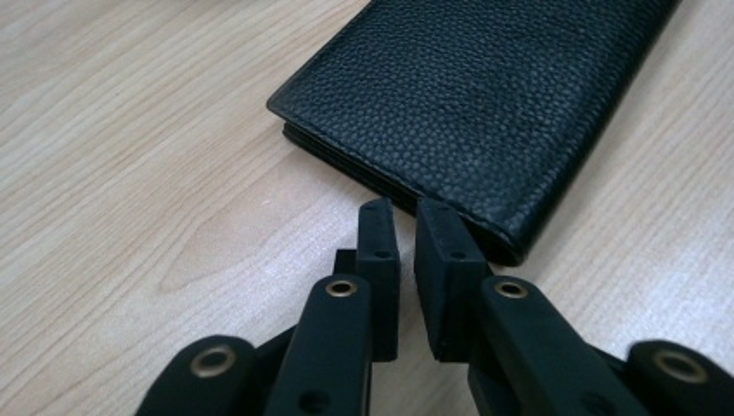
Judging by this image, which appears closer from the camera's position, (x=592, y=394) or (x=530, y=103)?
(x=592, y=394)

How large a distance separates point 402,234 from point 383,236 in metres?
0.022

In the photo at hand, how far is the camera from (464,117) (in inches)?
3.94

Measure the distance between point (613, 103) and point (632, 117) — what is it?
0.093ft

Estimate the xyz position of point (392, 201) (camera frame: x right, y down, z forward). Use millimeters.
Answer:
(8, -2, 107)

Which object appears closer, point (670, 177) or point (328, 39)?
point (670, 177)

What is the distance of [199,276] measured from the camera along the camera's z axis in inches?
4.72

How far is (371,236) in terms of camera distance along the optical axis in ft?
0.266

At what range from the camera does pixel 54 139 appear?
0.507 ft

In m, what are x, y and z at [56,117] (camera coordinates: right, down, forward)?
(-0.134, -0.039, 0.161)

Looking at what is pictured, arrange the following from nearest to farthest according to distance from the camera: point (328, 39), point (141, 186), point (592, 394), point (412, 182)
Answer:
point (592, 394) < point (412, 182) < point (141, 186) < point (328, 39)

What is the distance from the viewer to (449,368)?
0.327ft

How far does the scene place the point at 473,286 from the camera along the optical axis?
0.073 meters

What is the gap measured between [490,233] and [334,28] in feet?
0.411

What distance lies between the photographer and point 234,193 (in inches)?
5.23

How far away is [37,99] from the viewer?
0.167 meters

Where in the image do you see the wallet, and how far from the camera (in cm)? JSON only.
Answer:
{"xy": [502, 96], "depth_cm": 10.1}

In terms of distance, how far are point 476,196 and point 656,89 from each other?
97 millimetres
